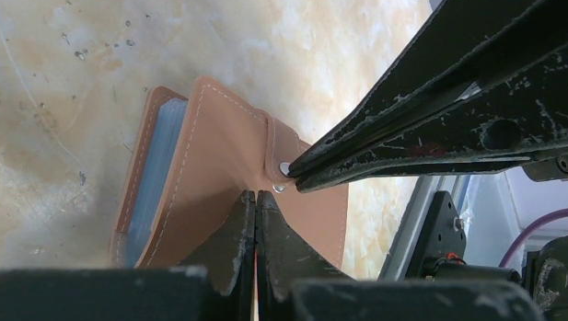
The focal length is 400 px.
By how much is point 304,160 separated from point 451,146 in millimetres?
54

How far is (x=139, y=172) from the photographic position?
145mm

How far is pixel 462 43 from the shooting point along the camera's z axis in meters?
0.098

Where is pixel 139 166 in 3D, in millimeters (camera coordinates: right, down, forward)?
(-54, 2, 145)

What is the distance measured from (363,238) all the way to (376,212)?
1.07 inches

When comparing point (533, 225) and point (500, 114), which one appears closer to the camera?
point (500, 114)

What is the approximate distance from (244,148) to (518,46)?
0.092m

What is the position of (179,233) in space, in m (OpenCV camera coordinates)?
(-0.034, 0.024, 0.127)

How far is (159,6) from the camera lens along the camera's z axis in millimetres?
159

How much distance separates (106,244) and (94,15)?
8.2 cm

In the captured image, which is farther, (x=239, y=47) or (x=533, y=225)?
(x=533, y=225)

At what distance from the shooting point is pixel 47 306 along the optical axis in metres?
0.031

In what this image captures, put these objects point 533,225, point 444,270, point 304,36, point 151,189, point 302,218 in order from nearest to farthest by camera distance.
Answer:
point 151,189 < point 302,218 < point 304,36 < point 444,270 < point 533,225

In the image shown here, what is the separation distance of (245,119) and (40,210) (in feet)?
0.250

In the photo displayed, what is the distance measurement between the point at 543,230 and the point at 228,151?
22.42 inches

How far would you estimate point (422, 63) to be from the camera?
109 millimetres

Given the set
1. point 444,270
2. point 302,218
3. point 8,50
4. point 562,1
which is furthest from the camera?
point 444,270

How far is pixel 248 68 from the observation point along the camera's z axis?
7.77 inches

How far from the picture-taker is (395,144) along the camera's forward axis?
0.120 m

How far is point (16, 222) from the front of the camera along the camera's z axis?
11.4 cm

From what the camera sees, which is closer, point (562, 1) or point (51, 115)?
point (562, 1)

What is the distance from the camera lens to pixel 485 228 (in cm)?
48.5

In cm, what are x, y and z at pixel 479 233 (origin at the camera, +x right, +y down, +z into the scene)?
(21.9, 8.2, 46.6)
